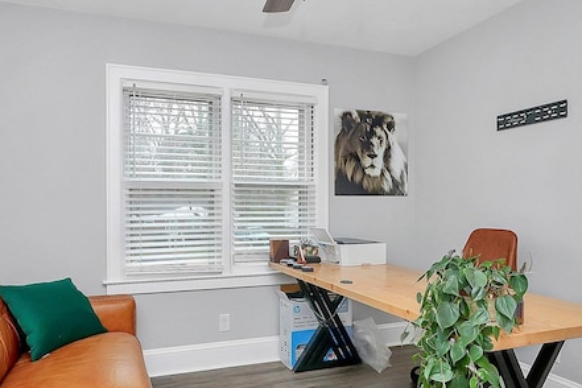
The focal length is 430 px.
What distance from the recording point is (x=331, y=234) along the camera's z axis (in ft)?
11.9

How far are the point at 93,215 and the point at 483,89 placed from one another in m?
2.98

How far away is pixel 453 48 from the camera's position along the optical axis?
3638 millimetres

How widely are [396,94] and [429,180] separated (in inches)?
32.1

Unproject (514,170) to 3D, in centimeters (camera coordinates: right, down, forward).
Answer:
(151, -15, 310)

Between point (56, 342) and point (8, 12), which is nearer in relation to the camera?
point (56, 342)

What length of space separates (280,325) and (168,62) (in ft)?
7.16

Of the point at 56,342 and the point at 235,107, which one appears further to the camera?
the point at 235,107

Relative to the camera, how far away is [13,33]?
8.91ft

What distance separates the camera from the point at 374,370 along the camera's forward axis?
3.15 metres

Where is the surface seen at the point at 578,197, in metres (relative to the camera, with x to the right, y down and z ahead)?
(1.67, 0.03, 2.69)

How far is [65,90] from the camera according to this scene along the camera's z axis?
2826mm

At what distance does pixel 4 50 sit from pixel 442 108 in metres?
3.30

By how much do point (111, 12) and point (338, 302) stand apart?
8.66ft

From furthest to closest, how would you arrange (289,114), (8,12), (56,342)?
(289,114) > (8,12) > (56,342)

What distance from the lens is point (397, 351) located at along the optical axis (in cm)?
361

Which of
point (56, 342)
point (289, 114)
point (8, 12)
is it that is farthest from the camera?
point (289, 114)

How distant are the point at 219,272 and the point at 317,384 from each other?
106 centimetres

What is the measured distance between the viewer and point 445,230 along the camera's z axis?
144 inches

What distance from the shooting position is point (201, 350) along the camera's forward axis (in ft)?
10.1

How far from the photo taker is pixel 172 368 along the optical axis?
9.81 ft

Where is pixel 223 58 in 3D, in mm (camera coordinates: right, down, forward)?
(-525, -1030, 3297)

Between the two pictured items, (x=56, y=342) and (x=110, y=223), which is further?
(x=110, y=223)
